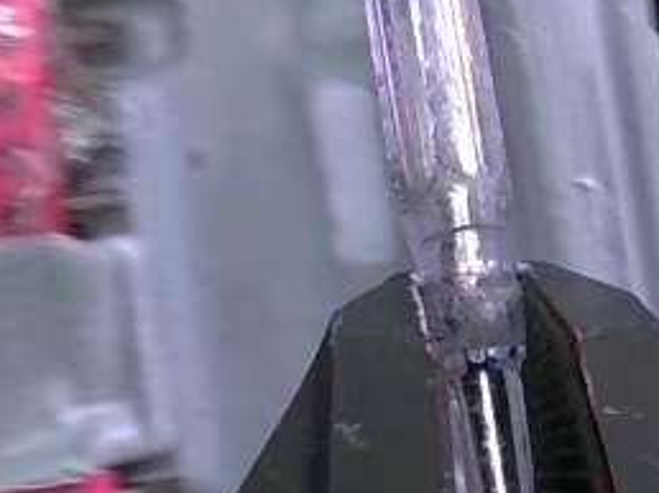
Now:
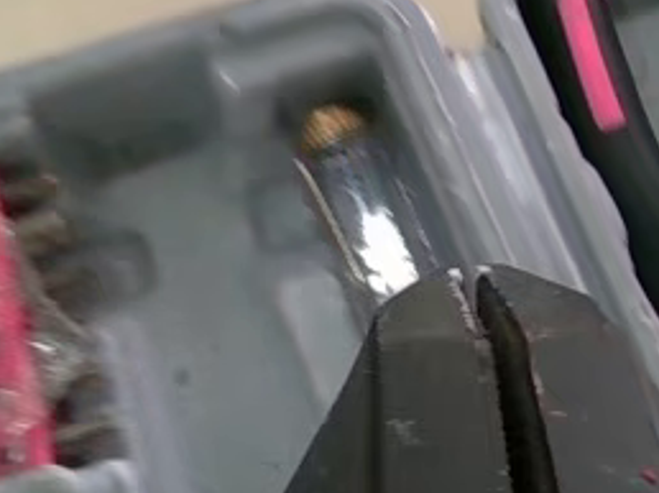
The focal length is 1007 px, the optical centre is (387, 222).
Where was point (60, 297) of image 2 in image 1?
[83, 53]
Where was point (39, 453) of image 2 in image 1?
[46, 218]
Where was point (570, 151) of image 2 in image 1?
[640, 17]
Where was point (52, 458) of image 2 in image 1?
[58, 225]
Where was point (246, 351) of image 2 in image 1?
[266, 148]
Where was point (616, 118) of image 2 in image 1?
out of view
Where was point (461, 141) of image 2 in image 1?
out of view
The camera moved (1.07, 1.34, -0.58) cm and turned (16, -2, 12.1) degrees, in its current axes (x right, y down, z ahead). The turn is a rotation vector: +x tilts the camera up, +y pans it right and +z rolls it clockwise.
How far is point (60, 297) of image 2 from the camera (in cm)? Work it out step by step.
In image 1: (83, 53)
Lens distortion: small
Corrected for the turn = (83, 53) rotated by (-16, 2, -12.1) degrees = (122, 398)
Parallax in y = 398 - 297 = 101 px
Pixels from centre = 398 - 222 = 176 px
Depth = (focal length * move down - pixels from centre * move ahead) / parallax = (1007 * 1.34 - 176 * (-0.58)) / 101 = (1349.38 - (-102.08)) / 101 = 1451.46 / 101 = 14.4 cm
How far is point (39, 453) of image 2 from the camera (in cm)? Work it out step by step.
In image 1: (46, 218)
Lens distortion: small
Corrected for the turn = (46, 218) rotated by (-16, 2, -12.1) degrees = (107, 575)
Parallax in y = 575 - 453 = 122 px
Pixels from centre = 575 - 222 = 353 px
Depth = (focal length * move down - pixels from centre * move ahead) / parallax = (1007 * 1.34 - 353 * (-0.58)) / 122 = (1349.38 - (-204.74)) / 122 = 1554.12 / 122 = 12.7 cm
